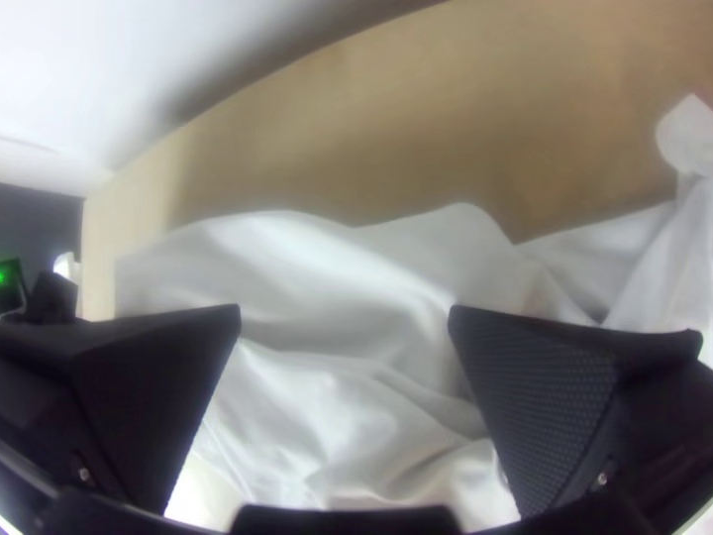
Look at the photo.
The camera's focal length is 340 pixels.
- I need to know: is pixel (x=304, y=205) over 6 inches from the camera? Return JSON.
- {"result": true}
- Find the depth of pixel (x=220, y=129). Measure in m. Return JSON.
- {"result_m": 0.260}
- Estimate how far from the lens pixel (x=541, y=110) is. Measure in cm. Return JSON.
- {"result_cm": 13.8}
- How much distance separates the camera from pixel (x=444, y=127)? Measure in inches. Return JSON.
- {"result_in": 6.5}
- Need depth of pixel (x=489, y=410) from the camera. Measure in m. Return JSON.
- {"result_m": 0.083}
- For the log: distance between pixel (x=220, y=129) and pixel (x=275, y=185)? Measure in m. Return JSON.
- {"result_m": 0.096}
